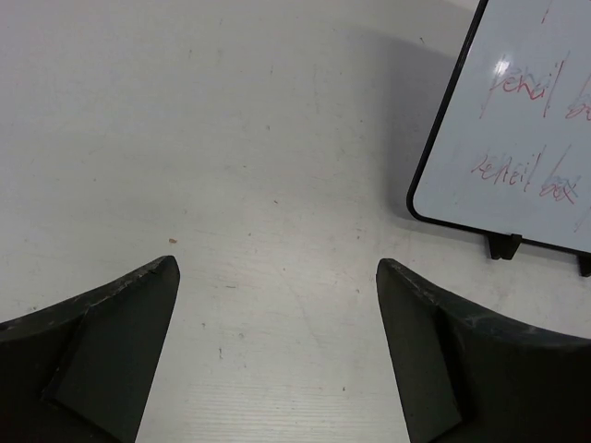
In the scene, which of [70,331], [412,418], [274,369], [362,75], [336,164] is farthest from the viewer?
[362,75]

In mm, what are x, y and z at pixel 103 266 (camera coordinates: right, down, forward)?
(-157, 35, 307)

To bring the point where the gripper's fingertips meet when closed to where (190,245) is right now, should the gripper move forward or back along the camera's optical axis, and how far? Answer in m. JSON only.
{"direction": "forward", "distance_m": 0.182}

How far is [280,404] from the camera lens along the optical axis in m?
0.32

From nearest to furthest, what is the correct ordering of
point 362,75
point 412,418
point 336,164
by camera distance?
point 412,418 → point 336,164 → point 362,75

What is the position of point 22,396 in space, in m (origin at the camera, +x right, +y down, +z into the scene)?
(-0.048, 0.031, 0.065)

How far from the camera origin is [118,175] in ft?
1.07

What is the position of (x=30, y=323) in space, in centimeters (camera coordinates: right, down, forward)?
(-5.8, 2.2, 8.0)

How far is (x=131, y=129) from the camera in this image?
13.41 inches

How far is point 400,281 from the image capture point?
118 millimetres

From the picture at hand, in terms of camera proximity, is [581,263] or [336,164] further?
[581,263]

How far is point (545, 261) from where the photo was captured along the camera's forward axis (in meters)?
0.45

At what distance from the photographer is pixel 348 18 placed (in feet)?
1.47

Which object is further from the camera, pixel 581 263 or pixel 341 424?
pixel 581 263

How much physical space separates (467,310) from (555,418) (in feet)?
0.12

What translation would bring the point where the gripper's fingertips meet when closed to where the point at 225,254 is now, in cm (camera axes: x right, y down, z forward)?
(-5.3, 1.1, 18.9)

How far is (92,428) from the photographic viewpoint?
8.8cm

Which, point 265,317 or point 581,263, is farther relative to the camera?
point 581,263

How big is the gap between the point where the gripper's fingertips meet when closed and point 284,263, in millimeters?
204

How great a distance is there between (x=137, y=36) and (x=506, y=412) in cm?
42.1

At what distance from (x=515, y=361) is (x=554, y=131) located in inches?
15.83

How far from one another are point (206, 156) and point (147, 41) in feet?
0.45

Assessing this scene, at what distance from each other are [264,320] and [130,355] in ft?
0.76

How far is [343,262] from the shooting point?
370mm

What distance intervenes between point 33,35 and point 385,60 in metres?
0.38

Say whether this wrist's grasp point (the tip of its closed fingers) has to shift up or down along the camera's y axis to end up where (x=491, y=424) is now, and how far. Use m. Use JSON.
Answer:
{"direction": "down", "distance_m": 0.022}

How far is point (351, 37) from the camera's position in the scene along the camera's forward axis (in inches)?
17.38
